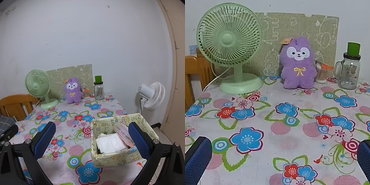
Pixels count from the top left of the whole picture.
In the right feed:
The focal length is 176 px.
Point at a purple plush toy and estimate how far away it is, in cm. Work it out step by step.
Position in the image: (298, 67)
Endpoints: (283, 64), (314, 62)
Size in pixels = √((314 − 283)² + (64 − 62)²) = 31 px
True size ≈ 12.2 cm
Distance = focal length × true size ÷ size in pixels = 176 × 12.2 ÷ 31 = 69.3 cm
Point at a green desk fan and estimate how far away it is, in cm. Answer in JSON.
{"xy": [232, 46], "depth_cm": 51.4}
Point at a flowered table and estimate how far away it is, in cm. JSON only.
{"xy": [281, 145], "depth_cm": 39.6}
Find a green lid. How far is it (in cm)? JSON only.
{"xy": [353, 49], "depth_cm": 62.7}
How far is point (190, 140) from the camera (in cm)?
38.6
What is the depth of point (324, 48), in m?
0.76
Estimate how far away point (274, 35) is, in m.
0.73
